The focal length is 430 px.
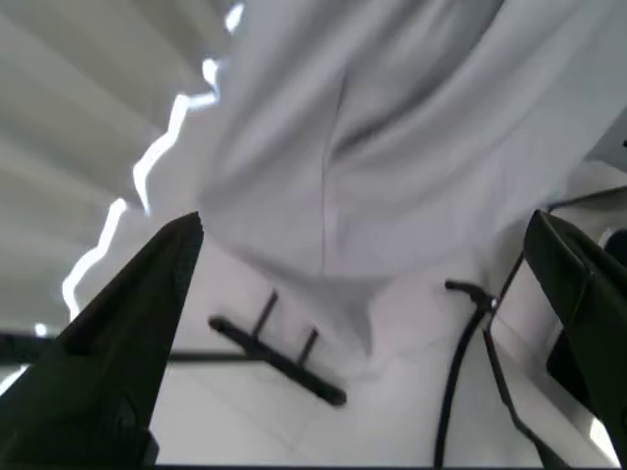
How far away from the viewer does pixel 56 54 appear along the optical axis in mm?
1000

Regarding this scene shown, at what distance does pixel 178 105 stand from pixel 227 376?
0.837m

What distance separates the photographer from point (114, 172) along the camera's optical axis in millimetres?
1253

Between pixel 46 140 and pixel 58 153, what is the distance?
4.2 centimetres

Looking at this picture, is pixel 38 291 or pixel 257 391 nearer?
pixel 257 391

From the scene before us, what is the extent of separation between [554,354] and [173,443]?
906 mm

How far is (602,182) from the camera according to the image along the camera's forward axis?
0.886 m

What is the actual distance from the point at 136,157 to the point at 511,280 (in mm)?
1111

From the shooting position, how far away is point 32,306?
1.183m

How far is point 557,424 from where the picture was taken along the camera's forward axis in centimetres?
63.4

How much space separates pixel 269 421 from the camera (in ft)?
3.325

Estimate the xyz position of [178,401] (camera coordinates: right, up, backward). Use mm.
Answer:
(-346, -429, -1102)

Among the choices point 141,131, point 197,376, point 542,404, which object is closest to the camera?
point 542,404

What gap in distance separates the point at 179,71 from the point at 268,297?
2.328 ft

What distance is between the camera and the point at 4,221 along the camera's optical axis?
41.98 inches

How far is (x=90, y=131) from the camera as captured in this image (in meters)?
1.161

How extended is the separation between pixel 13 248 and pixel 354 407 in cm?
95.0

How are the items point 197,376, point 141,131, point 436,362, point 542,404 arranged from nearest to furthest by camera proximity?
point 542,404 → point 436,362 → point 197,376 → point 141,131

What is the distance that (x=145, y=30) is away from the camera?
1.118m

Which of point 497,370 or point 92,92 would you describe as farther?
point 92,92

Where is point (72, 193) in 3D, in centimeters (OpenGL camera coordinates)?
(-65.7, 11.2, -118.2)

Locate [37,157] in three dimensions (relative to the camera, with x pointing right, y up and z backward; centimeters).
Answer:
(-66.9, 18.9, -105.1)

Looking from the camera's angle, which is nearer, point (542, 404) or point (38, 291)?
point (542, 404)
